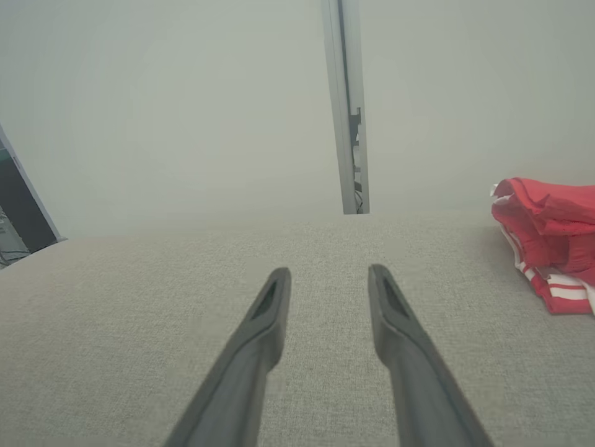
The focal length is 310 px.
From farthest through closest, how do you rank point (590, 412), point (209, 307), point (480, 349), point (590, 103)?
point (590, 103), point (209, 307), point (480, 349), point (590, 412)

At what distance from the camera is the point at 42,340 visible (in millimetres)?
314

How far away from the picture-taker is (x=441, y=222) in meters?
0.41

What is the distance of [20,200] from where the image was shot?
1.41 meters

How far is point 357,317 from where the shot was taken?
0.848 ft

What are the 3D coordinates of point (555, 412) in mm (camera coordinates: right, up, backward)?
(157, -115, -161)

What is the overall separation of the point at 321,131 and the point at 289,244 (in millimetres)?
413

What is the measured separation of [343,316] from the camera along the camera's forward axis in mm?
263

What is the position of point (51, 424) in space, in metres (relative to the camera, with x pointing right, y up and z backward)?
(-0.187, -0.152, -0.228)

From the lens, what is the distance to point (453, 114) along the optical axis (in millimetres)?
659

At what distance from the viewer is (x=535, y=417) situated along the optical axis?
0.529ft

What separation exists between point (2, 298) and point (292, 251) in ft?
1.29

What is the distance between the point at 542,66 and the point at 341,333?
2.297 feet

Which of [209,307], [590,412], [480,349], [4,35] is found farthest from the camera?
[4,35]

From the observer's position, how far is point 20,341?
32.1cm

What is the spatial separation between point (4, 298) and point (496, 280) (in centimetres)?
60.0

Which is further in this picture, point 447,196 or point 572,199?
point 447,196

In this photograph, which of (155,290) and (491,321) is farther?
(155,290)

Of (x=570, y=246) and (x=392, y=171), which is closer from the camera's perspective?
(x=570, y=246)

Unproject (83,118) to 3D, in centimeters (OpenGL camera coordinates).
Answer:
(-55.1, 27.0, -85.2)

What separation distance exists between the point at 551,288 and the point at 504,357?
0.265 ft

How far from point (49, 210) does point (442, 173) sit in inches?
45.71

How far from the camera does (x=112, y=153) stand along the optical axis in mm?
880
